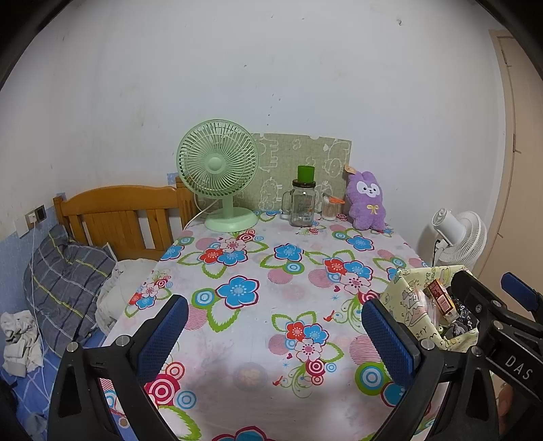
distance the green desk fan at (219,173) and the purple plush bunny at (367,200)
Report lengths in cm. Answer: 46.9 centimetres.
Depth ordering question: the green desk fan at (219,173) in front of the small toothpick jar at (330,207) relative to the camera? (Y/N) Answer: Y.
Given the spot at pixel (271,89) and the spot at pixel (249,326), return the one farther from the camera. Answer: The spot at pixel (271,89).
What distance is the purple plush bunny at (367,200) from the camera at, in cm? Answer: 63.6 centimetres.
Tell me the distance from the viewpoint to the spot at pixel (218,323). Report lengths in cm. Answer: 31.8 centimetres.
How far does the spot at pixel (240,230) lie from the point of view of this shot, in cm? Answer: 62.4 centimetres.
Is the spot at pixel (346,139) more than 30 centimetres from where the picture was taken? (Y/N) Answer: Y.
